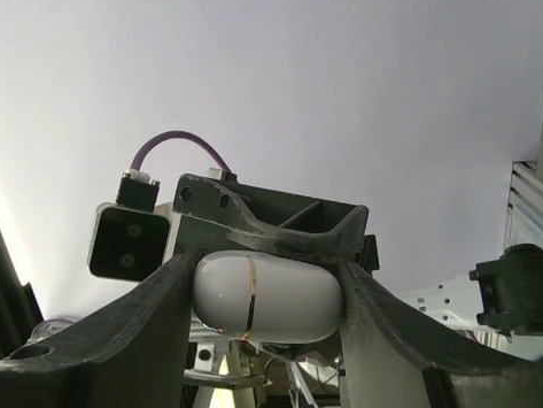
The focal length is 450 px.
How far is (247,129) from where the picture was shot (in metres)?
0.737

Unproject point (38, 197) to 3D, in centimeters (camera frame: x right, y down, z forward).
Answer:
(-42.3, -1.2, 81.3)

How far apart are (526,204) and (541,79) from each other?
187 millimetres

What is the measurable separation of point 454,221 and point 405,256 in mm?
103

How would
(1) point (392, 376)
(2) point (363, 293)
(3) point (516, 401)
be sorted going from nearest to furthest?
(3) point (516, 401) → (1) point (392, 376) → (2) point (363, 293)

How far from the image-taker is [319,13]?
26.18 inches

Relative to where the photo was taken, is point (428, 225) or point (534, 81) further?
point (428, 225)

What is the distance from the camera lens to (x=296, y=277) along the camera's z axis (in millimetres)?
134

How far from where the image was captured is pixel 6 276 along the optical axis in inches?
106.52

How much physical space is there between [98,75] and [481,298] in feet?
2.089

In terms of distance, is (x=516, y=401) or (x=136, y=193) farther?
(x=136, y=193)

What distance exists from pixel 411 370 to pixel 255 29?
678 mm

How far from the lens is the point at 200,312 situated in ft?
0.432

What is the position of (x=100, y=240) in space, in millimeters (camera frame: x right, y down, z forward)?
(-100, 22, 262)

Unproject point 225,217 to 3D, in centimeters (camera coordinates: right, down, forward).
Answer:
(-2.2, 0.7, 21.3)

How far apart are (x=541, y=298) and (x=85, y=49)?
2.305ft

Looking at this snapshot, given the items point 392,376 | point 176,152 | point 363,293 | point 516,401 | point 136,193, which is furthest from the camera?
point 176,152

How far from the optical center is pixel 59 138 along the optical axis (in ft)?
2.517

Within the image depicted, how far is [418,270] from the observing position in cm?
81.1

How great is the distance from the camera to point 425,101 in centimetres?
70.0

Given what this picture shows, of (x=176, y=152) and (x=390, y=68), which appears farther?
(x=176, y=152)

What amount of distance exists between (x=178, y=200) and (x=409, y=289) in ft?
2.222

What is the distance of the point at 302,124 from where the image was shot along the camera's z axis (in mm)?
728
